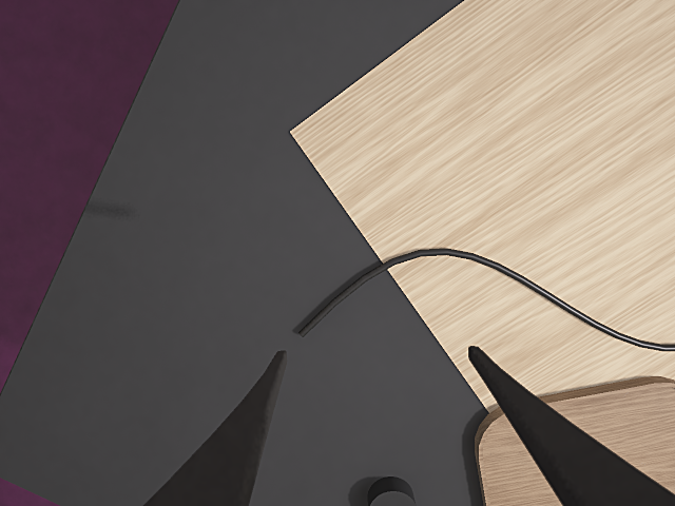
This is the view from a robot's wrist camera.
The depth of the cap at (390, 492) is 13.0 inches.
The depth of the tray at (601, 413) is 13.1 inches.
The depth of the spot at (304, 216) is 12.1 inches.
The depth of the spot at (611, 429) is 13.2 inches.
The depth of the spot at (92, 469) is 13.7 inches.
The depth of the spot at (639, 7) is 11.0 inches.
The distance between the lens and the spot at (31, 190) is 42.1 inches.
